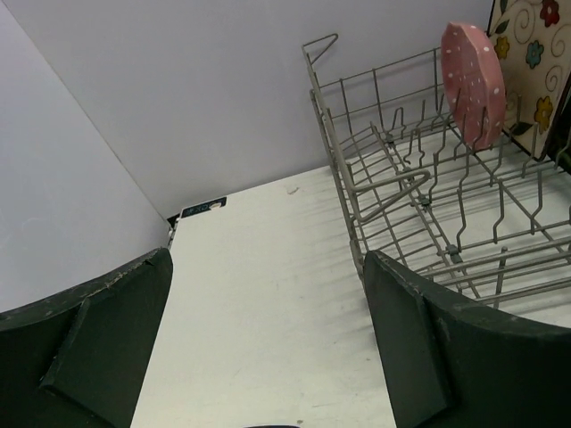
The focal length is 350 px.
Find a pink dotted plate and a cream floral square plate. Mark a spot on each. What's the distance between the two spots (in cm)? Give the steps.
Pink dotted plate: at (475, 88), depth ≈ 48.4 cm
Cream floral square plate: at (528, 30), depth ≈ 48.6 cm
Gap across the image ≈ 11.2 cm
Depth gap = 48.6 − 48.4 = 0.2 cm
Distance = √(gap across the image² + depth gap²) = √(11.2² + 0.2²) = 11.2 cm
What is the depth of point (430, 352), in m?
0.08
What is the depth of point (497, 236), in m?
0.48
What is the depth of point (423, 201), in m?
0.54
